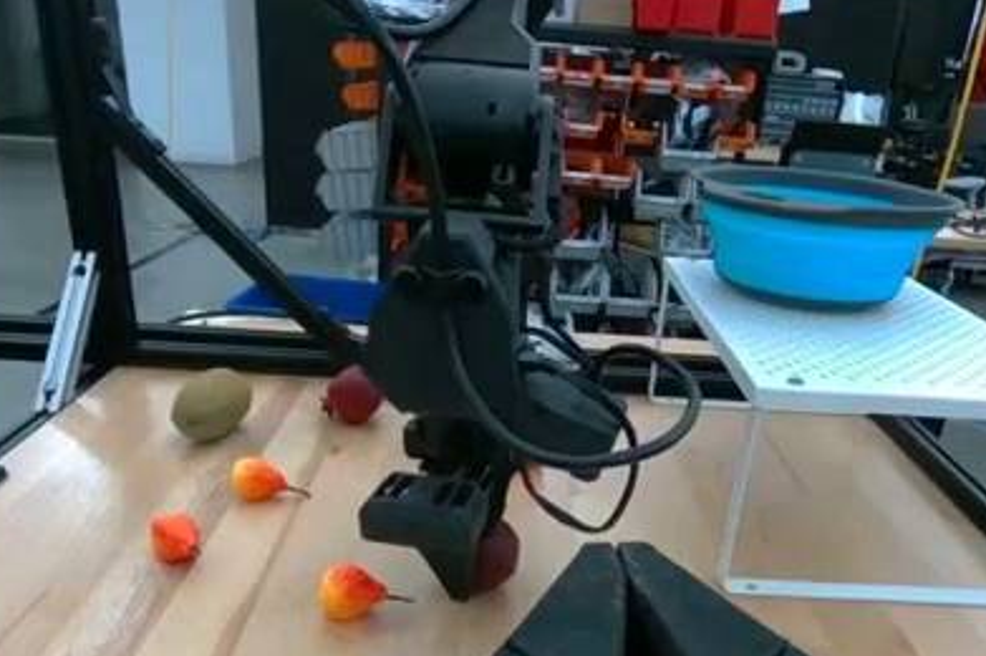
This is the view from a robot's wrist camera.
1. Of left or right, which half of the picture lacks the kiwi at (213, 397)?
right
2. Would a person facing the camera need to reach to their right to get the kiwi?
yes
